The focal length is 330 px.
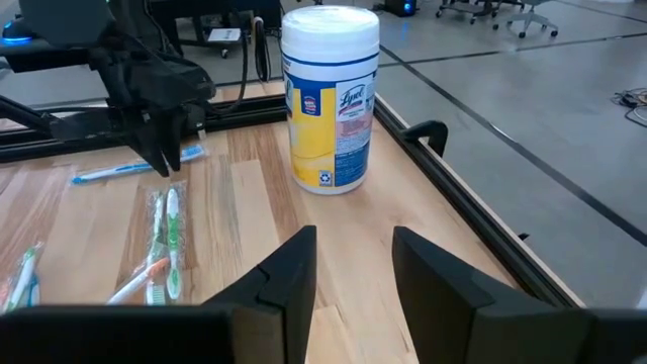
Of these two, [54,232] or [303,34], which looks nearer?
[303,34]

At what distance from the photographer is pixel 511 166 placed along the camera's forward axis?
189.0cm

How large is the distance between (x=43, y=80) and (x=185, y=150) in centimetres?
311.4

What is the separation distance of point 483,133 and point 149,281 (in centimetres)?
225.0

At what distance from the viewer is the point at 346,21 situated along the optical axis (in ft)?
1.074

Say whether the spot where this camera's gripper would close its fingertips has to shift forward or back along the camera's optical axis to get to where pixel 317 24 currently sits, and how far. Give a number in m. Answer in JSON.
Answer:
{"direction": "forward", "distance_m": 0.210}

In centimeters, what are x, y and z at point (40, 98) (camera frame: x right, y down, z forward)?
(-210.6, -63.0, 242.9)

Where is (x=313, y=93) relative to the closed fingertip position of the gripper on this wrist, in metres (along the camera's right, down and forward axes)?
(-0.021, -0.113, 0.239)

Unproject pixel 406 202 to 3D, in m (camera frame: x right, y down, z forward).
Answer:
(0.109, 0.026, 0.431)

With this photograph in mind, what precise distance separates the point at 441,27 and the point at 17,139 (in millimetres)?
4345

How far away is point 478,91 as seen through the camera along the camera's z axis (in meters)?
2.649

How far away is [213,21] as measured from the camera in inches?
139.65

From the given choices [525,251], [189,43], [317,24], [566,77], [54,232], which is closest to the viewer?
[317,24]

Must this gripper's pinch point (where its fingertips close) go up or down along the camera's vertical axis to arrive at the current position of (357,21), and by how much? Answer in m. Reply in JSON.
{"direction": "up", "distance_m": 0.181}

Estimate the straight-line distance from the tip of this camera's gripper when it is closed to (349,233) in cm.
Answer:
28.6

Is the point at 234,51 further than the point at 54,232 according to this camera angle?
Yes

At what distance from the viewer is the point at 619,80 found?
2769mm

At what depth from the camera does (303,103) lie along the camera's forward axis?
14.20 inches

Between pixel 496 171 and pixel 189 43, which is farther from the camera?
pixel 189 43

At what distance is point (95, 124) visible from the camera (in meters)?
0.319

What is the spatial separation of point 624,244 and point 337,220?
5.545 ft

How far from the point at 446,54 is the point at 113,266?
11.705ft

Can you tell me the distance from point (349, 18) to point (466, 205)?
25.5 cm

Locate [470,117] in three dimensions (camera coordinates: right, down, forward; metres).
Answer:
(1.048, -0.465, 2.333)

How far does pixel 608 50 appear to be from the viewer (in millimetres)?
3309

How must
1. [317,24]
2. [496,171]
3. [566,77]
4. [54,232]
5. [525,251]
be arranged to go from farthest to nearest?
[566,77] > [496,171] > [54,232] > [525,251] > [317,24]

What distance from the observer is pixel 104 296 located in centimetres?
32.6
